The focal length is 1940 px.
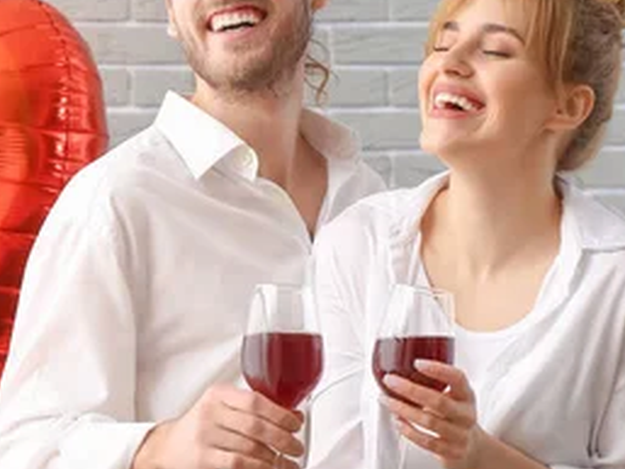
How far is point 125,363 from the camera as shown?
2.33 m

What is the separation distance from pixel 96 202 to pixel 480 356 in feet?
1.85

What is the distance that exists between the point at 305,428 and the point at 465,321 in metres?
0.30

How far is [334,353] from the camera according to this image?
2.17 m

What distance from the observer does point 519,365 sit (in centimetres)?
208

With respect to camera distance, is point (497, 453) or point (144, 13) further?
point (144, 13)

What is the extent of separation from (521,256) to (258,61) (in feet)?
1.76

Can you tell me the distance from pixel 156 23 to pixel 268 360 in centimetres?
195

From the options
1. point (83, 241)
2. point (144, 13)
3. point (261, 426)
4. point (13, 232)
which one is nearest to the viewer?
point (261, 426)

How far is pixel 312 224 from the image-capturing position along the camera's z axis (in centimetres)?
257

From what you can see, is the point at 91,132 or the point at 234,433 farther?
the point at 91,132

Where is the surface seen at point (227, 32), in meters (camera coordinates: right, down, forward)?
(-0.11, -0.27, 2.57)

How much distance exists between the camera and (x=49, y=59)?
116 inches

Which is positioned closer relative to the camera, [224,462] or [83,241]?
[224,462]

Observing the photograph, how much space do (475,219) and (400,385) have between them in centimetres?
40

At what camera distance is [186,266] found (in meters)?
2.39

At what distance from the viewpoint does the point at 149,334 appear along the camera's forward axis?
2.39 meters

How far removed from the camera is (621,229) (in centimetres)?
218

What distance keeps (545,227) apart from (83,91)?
1.01 metres

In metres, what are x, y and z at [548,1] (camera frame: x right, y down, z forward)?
(0.26, -0.26, 2.21)

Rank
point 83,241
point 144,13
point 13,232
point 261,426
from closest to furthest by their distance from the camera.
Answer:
1. point 261,426
2. point 83,241
3. point 13,232
4. point 144,13

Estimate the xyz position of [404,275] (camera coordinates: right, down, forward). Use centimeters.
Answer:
(10, 5, 215)

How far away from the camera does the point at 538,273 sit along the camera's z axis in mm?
2164
